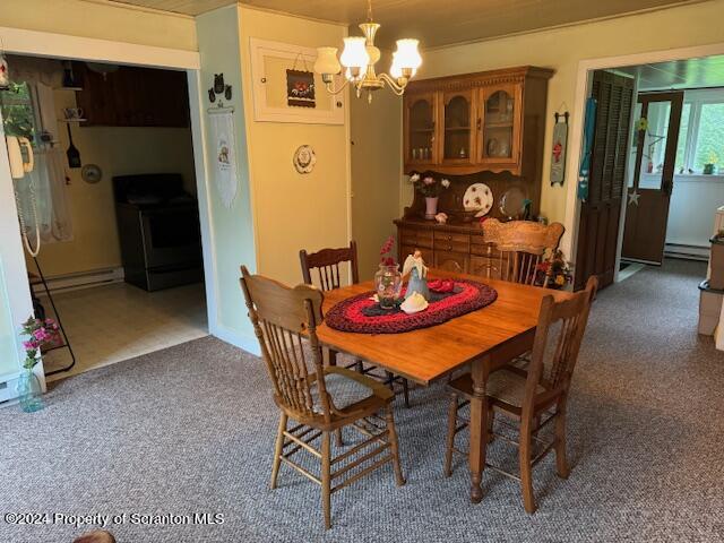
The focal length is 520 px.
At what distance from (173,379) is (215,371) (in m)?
0.27

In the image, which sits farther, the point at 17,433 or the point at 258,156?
the point at 258,156

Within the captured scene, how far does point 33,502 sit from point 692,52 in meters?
4.59

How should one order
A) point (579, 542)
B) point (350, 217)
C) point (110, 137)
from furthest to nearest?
point (110, 137), point (350, 217), point (579, 542)

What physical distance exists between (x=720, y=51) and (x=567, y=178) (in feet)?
4.23

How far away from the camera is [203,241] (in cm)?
403

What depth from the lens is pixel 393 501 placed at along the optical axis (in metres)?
2.19

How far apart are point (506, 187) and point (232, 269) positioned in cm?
245

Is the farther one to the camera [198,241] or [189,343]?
[198,241]

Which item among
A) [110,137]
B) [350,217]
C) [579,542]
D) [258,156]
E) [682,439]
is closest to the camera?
[579,542]

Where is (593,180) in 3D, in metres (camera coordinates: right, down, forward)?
(2.11, -0.83, 4.72)

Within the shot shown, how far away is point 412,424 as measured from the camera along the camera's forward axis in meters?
2.78

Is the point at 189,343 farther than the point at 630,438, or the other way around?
the point at 189,343

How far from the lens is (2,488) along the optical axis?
233cm

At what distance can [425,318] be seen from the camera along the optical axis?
7.39 ft

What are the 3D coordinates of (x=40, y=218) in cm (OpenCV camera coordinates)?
(-318, -52, 512)

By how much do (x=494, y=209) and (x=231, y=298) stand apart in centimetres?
240

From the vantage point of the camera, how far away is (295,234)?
3.82 metres

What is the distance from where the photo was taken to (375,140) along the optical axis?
495 centimetres

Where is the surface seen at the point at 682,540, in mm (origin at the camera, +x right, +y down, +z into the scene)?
(1218, 1020, 1965)

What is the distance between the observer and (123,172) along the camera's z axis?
229 inches

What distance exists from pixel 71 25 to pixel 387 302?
2.51 metres

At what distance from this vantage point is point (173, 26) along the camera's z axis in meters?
3.47
